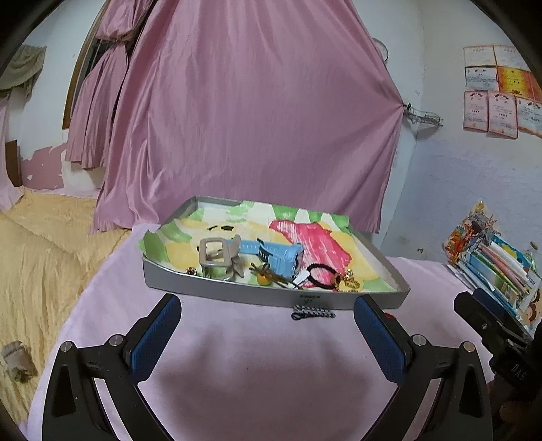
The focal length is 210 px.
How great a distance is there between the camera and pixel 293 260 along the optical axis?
244 mm

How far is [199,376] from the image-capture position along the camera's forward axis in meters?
0.130

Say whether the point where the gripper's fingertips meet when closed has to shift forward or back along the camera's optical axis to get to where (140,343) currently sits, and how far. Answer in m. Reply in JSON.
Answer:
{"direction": "back", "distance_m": 0.069}

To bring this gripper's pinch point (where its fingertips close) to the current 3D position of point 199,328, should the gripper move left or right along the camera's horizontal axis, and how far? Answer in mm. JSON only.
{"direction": "left", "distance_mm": 63}

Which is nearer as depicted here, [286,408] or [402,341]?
[402,341]

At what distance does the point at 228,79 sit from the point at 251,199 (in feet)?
2.081

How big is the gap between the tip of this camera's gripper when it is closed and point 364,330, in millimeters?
65

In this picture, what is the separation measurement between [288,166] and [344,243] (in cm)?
71.3

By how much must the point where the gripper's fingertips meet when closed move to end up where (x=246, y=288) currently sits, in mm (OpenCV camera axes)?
(-21, 16, 69)

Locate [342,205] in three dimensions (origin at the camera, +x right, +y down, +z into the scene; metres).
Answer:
(0.419, -0.174, 1.110)

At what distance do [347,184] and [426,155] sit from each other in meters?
0.674

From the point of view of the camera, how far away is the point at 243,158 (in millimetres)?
954

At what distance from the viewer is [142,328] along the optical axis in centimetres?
7.0

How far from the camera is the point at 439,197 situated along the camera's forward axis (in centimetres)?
92.3

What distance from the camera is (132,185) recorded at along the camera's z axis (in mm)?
746

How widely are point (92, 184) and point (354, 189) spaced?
5.607ft

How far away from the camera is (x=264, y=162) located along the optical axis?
981 mm

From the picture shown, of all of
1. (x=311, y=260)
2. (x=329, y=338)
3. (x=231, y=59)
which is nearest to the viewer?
(x=329, y=338)

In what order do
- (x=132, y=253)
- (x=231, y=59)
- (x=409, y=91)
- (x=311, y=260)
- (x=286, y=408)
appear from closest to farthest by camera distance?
(x=286, y=408), (x=132, y=253), (x=311, y=260), (x=231, y=59), (x=409, y=91)

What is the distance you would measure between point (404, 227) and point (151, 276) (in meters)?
1.487

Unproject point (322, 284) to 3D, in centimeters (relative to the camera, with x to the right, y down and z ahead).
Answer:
(7.3, 6.4, 26.6)

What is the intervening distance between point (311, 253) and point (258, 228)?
0.355ft

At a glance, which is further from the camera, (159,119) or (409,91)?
(409,91)

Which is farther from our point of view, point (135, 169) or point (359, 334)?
point (135, 169)

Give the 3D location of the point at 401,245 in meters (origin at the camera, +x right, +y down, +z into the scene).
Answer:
(0.925, 0.062, 1.236)

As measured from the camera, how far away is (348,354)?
176 millimetres

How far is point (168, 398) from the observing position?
104 millimetres
